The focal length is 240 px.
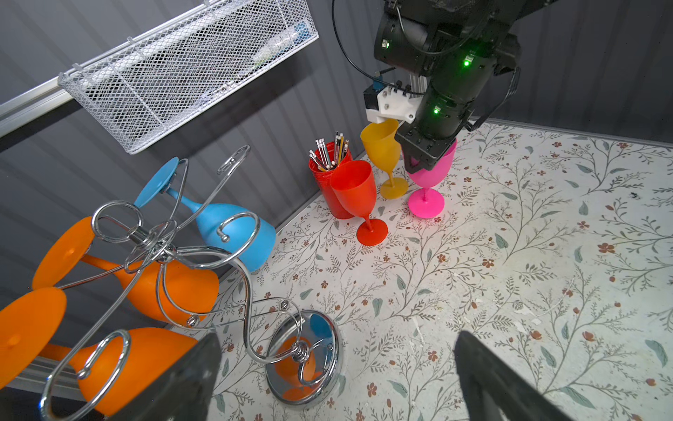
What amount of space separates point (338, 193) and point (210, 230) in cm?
21.5

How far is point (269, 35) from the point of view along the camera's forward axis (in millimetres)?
449

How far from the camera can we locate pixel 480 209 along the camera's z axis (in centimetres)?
49.1

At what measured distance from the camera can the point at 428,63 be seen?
259 millimetres

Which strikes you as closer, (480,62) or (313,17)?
(480,62)

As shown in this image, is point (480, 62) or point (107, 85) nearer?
point (480, 62)

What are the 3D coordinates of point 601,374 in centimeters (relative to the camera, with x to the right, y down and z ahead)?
(32.3, 18.7, 28.7)

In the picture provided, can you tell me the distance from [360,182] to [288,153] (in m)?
0.268

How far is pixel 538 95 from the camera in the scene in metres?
0.600

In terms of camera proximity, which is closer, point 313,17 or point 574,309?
point 574,309

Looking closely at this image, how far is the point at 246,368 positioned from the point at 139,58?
1.805 ft

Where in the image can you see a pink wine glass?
(426, 204)

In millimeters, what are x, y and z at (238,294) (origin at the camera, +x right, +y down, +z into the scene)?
(-245, 194, 585)

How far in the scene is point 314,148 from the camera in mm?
704

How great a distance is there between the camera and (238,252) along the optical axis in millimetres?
263

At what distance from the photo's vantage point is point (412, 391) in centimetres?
34.2

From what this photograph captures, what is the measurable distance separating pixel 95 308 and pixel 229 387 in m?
0.362

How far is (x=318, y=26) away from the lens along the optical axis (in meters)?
0.581
